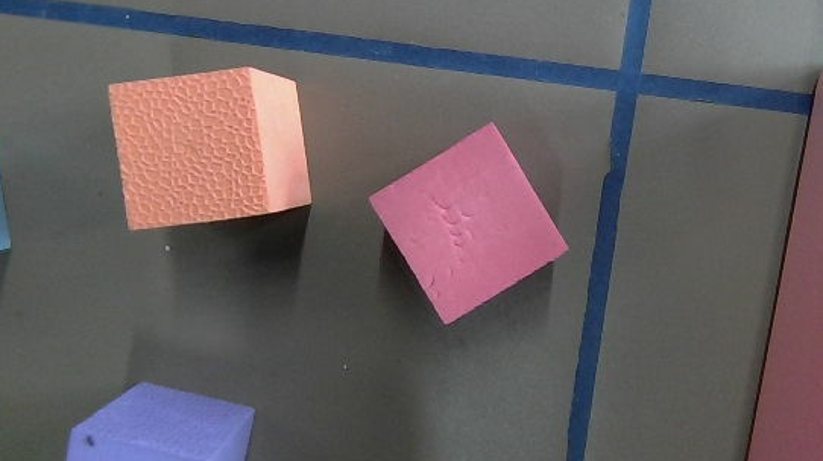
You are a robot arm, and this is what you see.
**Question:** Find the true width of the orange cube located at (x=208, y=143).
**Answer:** Somewhere near 8.0 centimetres.

